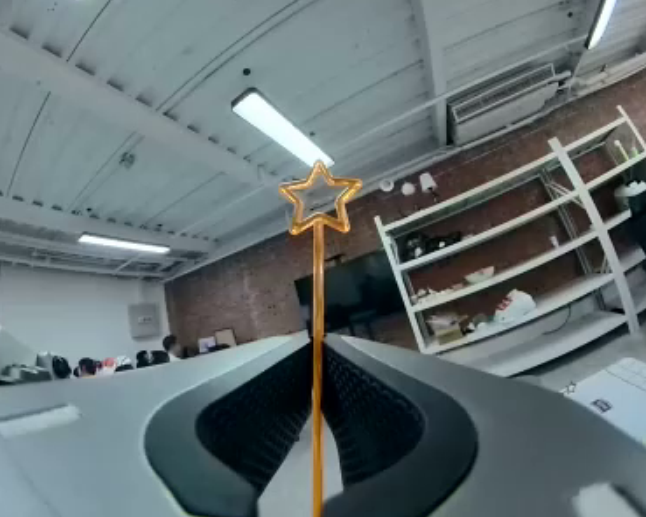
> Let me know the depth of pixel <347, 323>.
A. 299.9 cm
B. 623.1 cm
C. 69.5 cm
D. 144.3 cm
A. 299.9 cm
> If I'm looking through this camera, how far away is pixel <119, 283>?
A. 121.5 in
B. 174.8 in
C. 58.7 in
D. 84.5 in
B. 174.8 in
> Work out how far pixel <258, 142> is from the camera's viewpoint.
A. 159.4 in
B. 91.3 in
B. 91.3 in
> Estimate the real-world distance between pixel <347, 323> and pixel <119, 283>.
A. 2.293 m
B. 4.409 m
B. 4.409 m
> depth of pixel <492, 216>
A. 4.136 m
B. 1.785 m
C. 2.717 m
C. 2.717 m
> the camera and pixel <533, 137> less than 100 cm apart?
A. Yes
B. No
B. No
